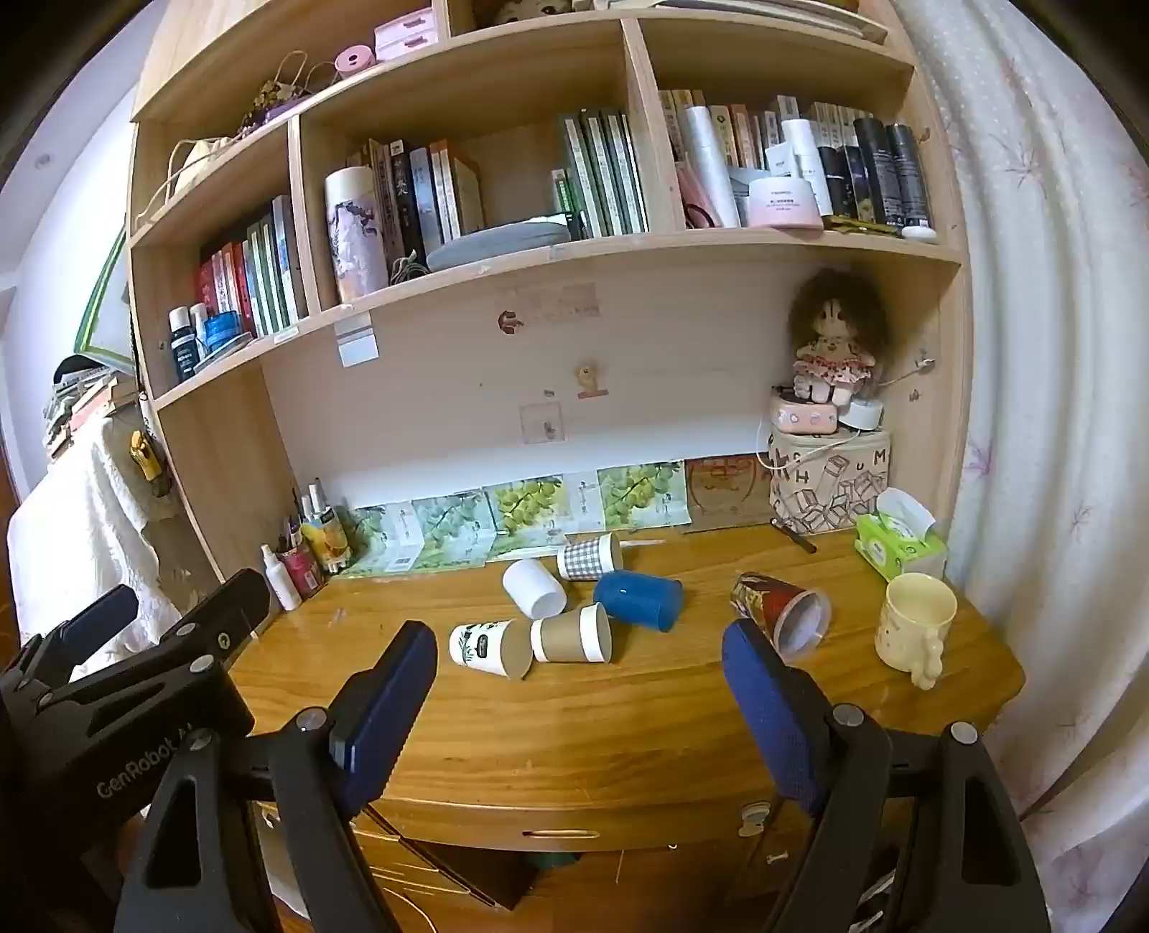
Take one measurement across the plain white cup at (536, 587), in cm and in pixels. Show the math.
True span ≈ 6.3 cm
Opposite edges: (516, 604), (552, 575)
Span in the image = √((552 − 516)² + (604 − 575)²) = 46 px
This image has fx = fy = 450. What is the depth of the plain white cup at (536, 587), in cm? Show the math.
Distance = focal length × true span / span in the image = 450 × 6.3 / 46 = 61.6 cm
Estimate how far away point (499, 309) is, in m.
0.659
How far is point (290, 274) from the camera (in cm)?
47.1
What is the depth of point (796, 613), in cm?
44.6
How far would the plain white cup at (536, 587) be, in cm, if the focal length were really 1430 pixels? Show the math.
Distance = focal length × true span / span in the image = 1430 × 6.3 / 46 = 195.8 cm
